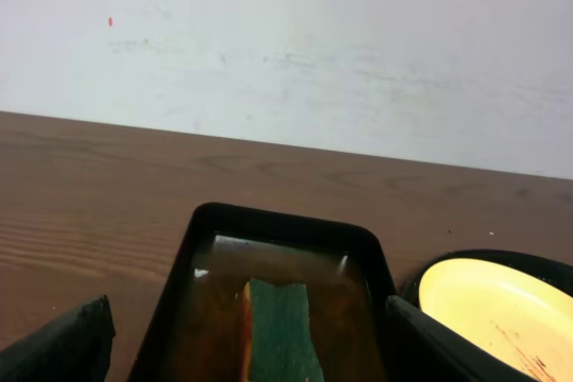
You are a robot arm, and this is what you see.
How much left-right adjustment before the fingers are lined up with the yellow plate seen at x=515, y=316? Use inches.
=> 10.0 inches to the right to line up with the yellow plate seen at x=515, y=316.
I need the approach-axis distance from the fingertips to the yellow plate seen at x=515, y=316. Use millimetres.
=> Roughly 167 millimetres ahead of the tips.
